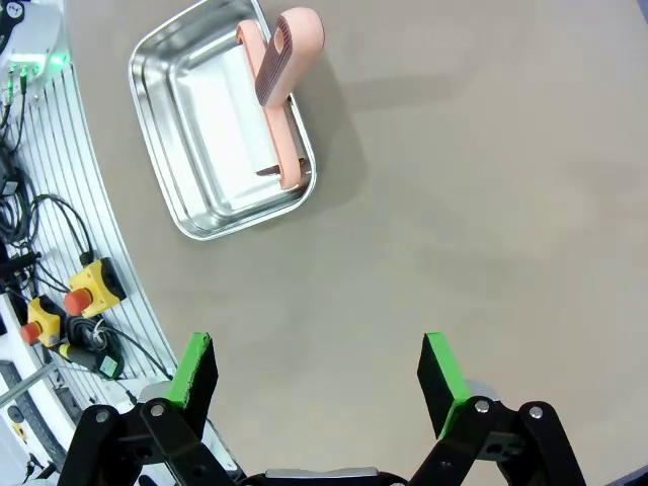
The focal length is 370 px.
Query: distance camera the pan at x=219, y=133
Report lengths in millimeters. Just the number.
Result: 314
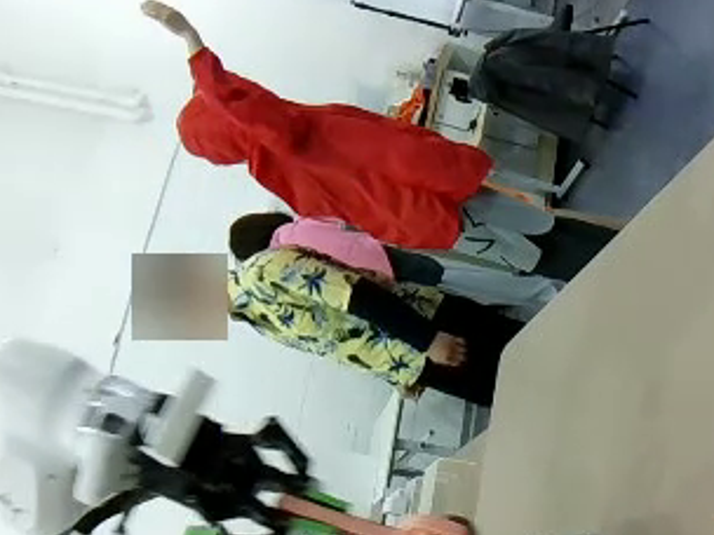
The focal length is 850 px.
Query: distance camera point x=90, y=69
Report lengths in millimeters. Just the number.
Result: 4603
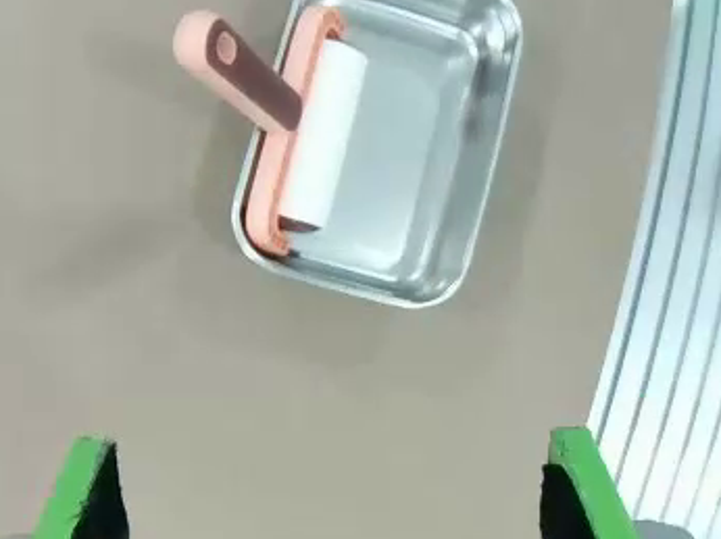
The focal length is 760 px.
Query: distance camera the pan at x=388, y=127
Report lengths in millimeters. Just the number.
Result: 446
